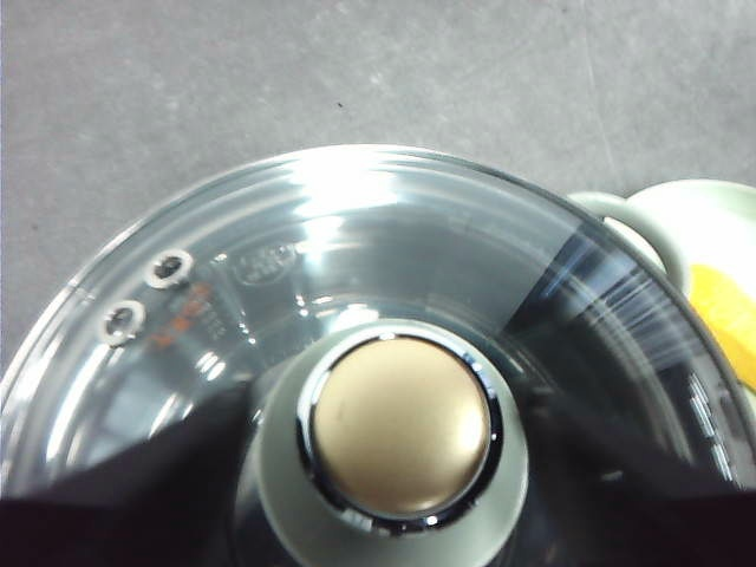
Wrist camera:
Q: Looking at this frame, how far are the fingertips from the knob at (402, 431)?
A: My estimate: 53 mm.
